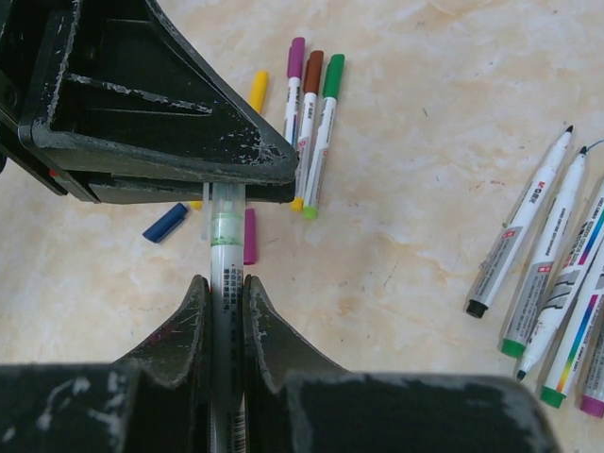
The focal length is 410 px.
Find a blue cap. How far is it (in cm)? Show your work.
Pixel: (156, 233)
Endpoints: (149, 239), (185, 208)
Span in the image = √((185 - 149)² + (239 - 208)²) = 48 px
Real span ≈ 3.9 cm
Depth = focal length · real span / span in the image = 410 · 3.9 / 48 = 33.3 cm
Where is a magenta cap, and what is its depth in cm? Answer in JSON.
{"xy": [297, 44], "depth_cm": 34.8}
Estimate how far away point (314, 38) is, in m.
0.357
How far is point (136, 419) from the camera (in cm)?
3.2
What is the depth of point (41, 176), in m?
0.150
